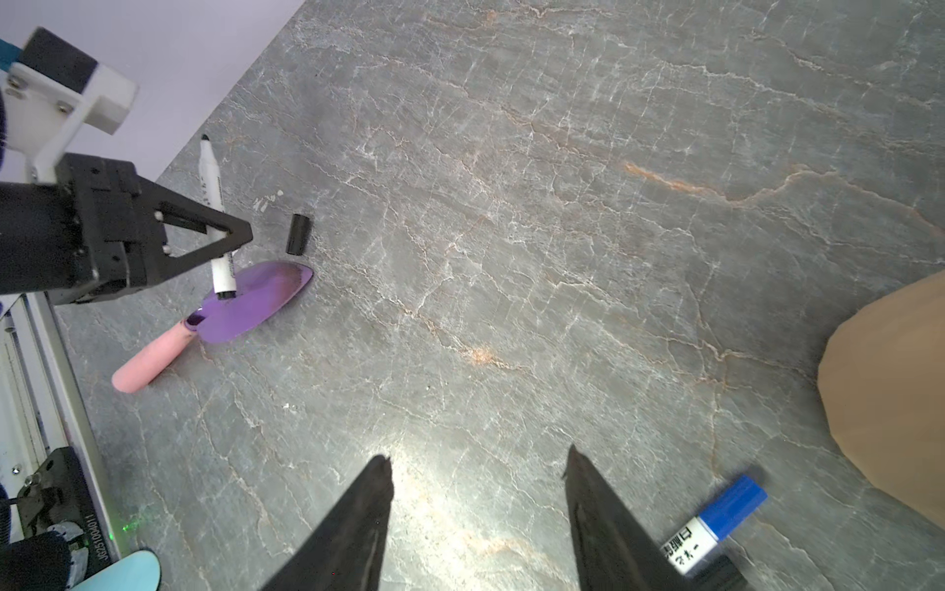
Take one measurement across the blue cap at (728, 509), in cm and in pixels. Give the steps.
Actual size ≈ 3.4 cm
Endpoints: (709, 528), (756, 484)
Apparent size = √((756 - 709)² + (528 - 484)²) = 64 px
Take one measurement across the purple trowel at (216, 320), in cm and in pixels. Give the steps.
Actual size ≈ 20.1 cm
Endpoints: (120, 390), (296, 263)
Apparent size = √((296 - 120)² + (390 - 263)²) = 217 px
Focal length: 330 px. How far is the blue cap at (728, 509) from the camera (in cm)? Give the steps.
Distance from the camera = focal length × actual size / apparent size = 330 × 3.4 / 64 = 17.5 cm
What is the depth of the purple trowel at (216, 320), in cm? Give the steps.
Distance from the camera = focal length × actual size / apparent size = 330 × 20.1 / 217 = 30.6 cm
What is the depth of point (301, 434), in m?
0.27
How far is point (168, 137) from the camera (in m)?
0.39
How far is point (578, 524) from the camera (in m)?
0.08
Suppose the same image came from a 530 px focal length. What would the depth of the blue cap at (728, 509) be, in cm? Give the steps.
Distance from the camera = focal length × actual size / apparent size = 530 × 3.4 / 64 = 28.2 cm
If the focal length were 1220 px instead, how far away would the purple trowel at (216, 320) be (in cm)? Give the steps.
Distance from the camera = focal length × actual size / apparent size = 1220 × 20.1 / 217 = 113.0 cm
